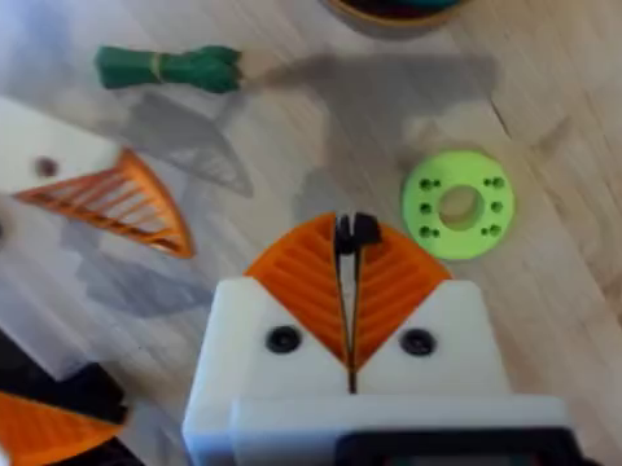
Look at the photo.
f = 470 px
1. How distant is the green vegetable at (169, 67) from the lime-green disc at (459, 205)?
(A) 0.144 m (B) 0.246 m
(B)
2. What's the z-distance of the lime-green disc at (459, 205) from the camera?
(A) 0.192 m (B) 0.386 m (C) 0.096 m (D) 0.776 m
(B)
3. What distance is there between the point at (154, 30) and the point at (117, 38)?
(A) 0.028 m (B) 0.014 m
(A)
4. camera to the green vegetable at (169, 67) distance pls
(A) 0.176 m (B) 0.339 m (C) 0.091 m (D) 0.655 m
(B)
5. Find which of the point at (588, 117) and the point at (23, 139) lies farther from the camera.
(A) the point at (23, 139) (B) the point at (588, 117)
(B)
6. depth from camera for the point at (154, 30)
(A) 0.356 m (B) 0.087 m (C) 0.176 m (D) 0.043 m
(A)
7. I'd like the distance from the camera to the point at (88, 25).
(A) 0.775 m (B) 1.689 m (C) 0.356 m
(C)
